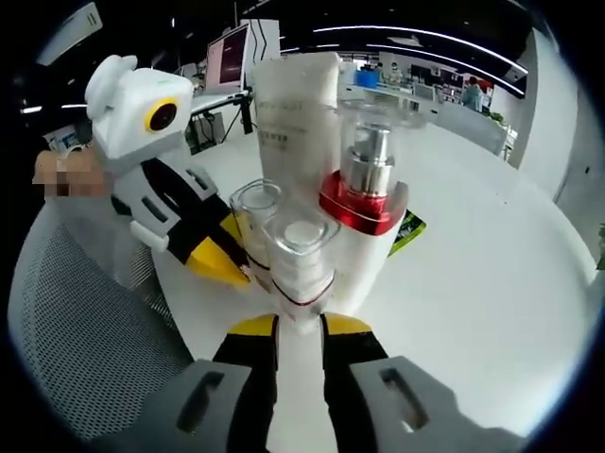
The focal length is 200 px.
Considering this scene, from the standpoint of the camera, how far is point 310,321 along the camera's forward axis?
0.126m

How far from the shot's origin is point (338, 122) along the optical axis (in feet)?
0.235

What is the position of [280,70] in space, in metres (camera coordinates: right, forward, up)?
(-0.010, 0.075, 0.076)

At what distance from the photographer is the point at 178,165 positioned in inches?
5.36

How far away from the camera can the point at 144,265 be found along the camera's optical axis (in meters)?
0.213

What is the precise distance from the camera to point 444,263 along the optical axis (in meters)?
0.196

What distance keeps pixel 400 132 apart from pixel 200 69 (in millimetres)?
3992

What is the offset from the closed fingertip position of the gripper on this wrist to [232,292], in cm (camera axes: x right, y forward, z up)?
(-8.1, 5.9, -1.2)

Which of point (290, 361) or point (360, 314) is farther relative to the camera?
point (360, 314)

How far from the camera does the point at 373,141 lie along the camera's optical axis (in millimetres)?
64

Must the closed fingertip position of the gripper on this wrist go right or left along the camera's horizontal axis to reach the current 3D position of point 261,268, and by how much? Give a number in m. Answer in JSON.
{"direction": "left", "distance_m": 0.035}

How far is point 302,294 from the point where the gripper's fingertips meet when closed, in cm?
4.0

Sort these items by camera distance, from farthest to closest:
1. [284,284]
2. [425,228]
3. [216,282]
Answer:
[425,228] > [216,282] > [284,284]

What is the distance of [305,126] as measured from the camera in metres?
0.083

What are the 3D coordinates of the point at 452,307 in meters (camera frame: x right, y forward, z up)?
(0.162, 0.155, -0.087)

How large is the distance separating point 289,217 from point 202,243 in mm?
73

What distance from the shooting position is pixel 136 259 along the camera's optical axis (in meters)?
0.220

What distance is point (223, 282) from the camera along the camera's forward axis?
0.194 meters

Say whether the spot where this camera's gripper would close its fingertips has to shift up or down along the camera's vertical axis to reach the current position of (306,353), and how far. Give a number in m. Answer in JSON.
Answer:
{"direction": "down", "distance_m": 0.051}

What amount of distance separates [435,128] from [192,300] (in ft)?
3.356

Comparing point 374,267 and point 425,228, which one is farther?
point 425,228

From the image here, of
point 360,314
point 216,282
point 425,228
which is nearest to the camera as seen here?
point 360,314

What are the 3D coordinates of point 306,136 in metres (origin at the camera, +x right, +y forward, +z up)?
(0.003, 0.085, 0.041)

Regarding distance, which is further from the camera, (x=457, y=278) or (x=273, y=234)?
(x=457, y=278)

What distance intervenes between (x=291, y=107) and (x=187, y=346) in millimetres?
207

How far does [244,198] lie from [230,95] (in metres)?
0.533
